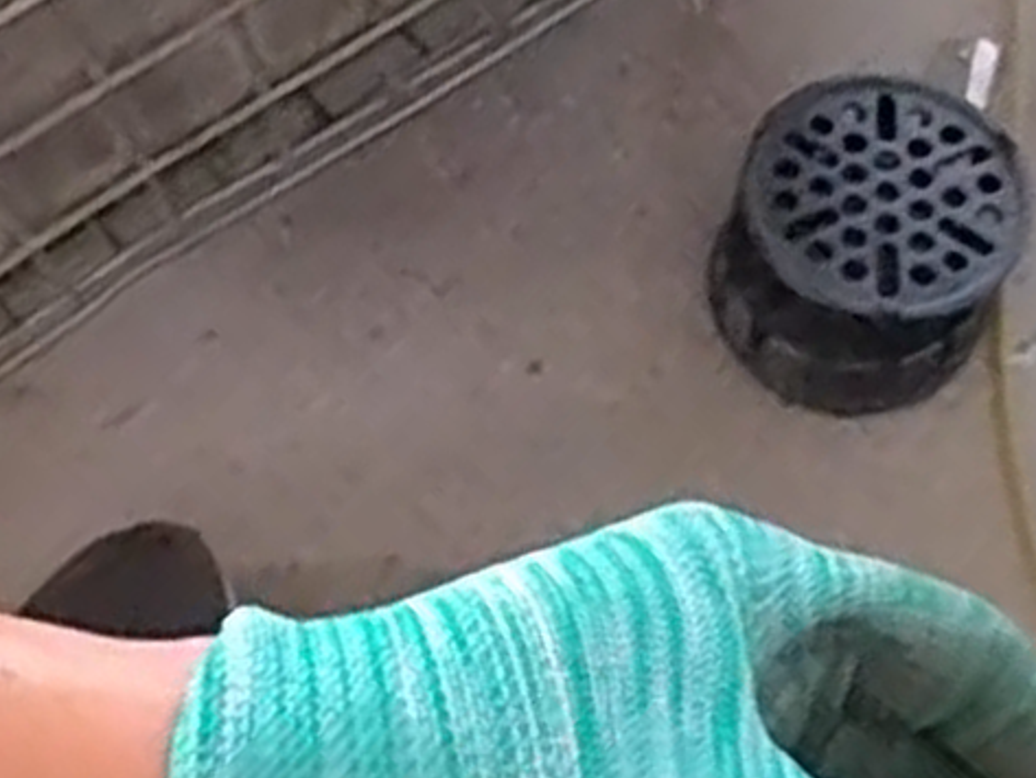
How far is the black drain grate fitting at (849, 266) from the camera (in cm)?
79.5
